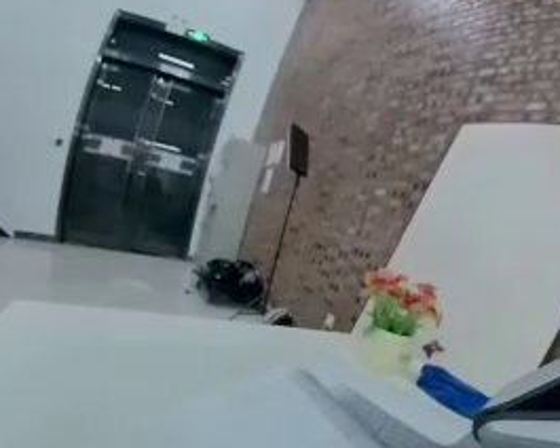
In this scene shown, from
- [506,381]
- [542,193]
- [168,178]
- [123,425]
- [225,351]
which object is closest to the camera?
[123,425]

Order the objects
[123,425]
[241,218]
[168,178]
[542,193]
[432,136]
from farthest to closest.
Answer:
[168,178] > [241,218] > [432,136] > [542,193] > [123,425]

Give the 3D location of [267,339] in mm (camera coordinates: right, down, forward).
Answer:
(-29, 208, 570)

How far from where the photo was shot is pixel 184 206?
516.5 centimetres

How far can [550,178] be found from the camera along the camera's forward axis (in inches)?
40.41

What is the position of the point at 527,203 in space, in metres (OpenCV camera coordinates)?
(0.939, -0.146, 1.062)

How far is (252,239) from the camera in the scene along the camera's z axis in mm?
4151

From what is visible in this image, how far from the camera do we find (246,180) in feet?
14.68

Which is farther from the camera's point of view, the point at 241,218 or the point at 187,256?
the point at 187,256

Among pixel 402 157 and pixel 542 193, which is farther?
pixel 402 157

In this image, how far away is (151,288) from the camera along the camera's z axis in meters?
3.44

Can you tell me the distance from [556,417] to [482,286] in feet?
3.70

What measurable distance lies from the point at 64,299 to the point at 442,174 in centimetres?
299.7

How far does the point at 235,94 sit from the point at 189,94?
691mm

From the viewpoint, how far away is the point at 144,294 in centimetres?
319.1

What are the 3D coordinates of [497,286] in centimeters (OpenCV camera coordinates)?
(79.1, 18.3, 99.5)

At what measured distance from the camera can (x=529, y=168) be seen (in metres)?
1.13

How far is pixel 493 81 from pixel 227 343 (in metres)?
1.91

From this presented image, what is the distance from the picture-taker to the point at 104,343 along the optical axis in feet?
1.37

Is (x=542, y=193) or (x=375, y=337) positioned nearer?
(x=375, y=337)

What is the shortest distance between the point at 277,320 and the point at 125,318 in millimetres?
1753

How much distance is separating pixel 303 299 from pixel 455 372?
1778 millimetres

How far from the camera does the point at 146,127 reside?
192.03 inches
